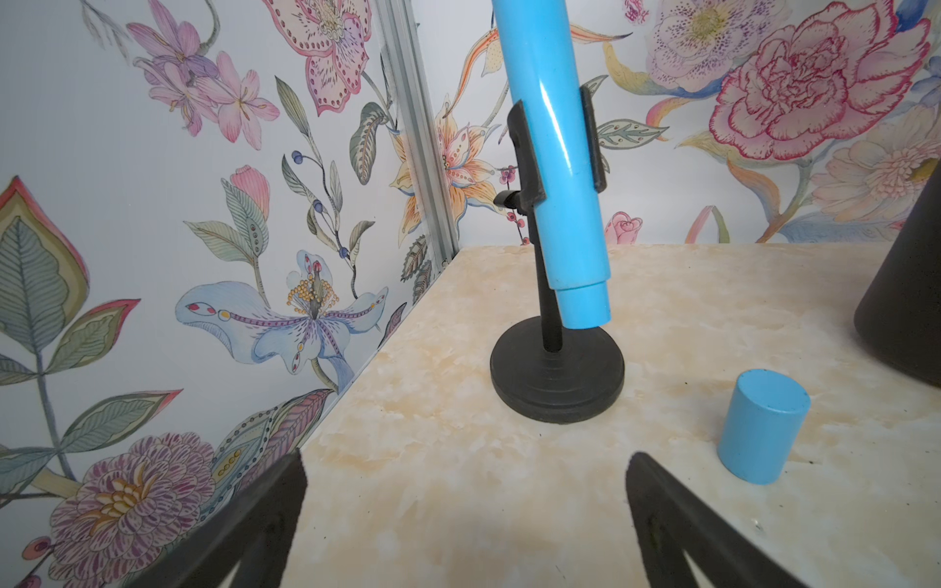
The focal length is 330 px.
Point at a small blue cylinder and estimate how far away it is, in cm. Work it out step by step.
Location: (769, 405)
Opposite edges: (737, 476), (781, 374)
Apparent size = √((781 - 737)² + (476 - 374)²) = 111 px
Actual size ≈ 6.2 cm
Depth = focal length × actual size / apparent size = 330 × 6.2 / 111 = 18.4 cm
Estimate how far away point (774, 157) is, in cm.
37.1
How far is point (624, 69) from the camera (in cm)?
38.2
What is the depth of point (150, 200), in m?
0.230
